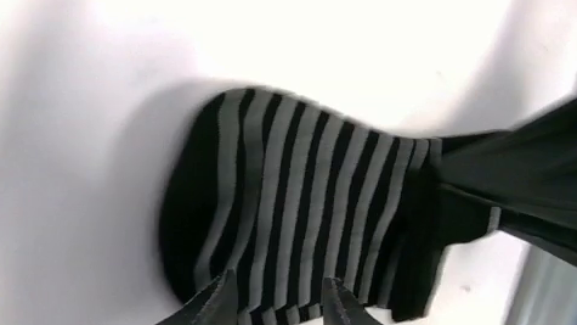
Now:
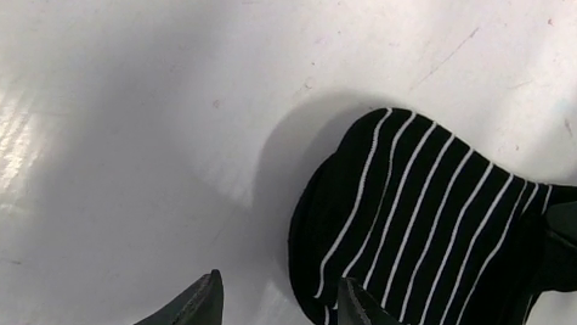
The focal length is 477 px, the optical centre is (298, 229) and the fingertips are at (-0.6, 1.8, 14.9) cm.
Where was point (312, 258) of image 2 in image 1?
[187, 256]
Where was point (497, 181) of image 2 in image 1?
[374, 145]
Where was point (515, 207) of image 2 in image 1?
[405, 167]
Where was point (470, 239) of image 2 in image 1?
[359, 207]
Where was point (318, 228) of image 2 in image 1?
[189, 226]
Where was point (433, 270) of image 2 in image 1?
[325, 244]
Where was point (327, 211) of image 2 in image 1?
[196, 207]
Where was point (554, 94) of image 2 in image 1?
[419, 43]
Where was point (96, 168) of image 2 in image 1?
out of view
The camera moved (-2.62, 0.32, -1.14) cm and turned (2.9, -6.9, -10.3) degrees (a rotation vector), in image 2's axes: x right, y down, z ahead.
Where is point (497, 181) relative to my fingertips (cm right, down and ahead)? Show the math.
Same point in image 1: (374, 145)
Lens distortion: small
Corrected for the turn = (374, 145) rotated by (-2.9, 6.9, 10.3) degrees = (445, 188)
Disparity in x = 445 - 497 = -52 px
Pixels from centre = 445 - 298 = 147 px
Depth = (focal length × move right - pixels from centre × move ahead) / disparity = (477 × (-2.62) - 147 × (-1.14)) / (-52) = (-1249.74 - (-167.58)) / (-52) = -1082.16 / (-52) = 20.8 cm
Right of the camera = (x - centre x) × depth / focal length = (497 - 298) × 20.8 / 477 = 8.7 cm
Down from the camera = (y - centre y) × depth / focal length = (181 - 229) × 20.8 / 477 = -2.1 cm
From the fingertips = (right, down, depth) - fingertips = (8.7, -2.1, 20.8) - (-0.6, 1.8, 14.9) = (9.3, -3.9, 5.9) cm
Between the fingers? no
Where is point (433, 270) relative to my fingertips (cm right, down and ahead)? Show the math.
Same point in image 1: (325, 244)
Lens distortion: small
Corrected for the turn = (325, 244) rotated by (-2.9, 6.9, 10.3) degrees = (378, 278)
Disparity in x = 378 - 433 = -55 px
Pixels from centre = 378 - 298 = 80 px
Depth = (focal length × move right - pixels from centre × move ahead) / disparity = (477 × (-2.62) - 80 × (-1.14)) / (-55) = (-1249.74 - (-91.2)) / (-55) = -1158.54 / (-55) = 21.1 cm
Right of the camera = (x - centre x) × depth / focal length = (433 - 298) × 21.1 / 477 = 6.0 cm
Down from the camera = (y - centre y) × depth / focal length = (270 - 229) × 21.1 / 477 = 1.8 cm
From the fingertips = (right, down, depth) - fingertips = (6.0, 1.8, 21.1) - (-0.6, 1.8, 14.9) = (6.6, 0.0, 6.2) cm
Between the fingers? no
